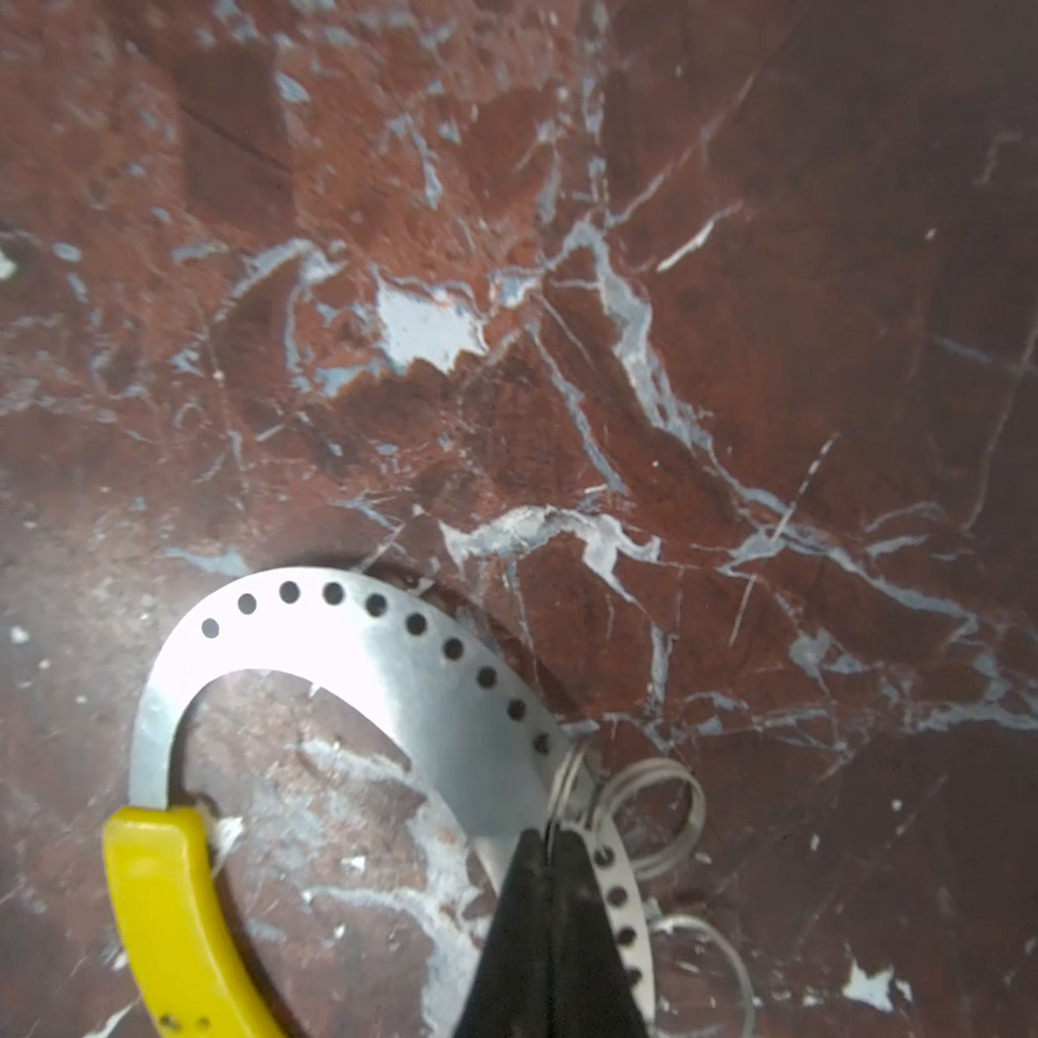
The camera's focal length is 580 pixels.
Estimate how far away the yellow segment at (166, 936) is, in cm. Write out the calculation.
Actual span ≈ 1.9 cm
Endpoints: (126, 952), (221, 915)
Span in pixels = √((221 − 126)² + (952 − 915)²) = 102 px
Depth = focal length × actual span / span in pixels = 580 × 1.9 / 102 = 10.8 cm
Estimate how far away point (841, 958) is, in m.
0.123
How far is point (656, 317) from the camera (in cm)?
11.3
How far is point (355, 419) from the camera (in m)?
0.111
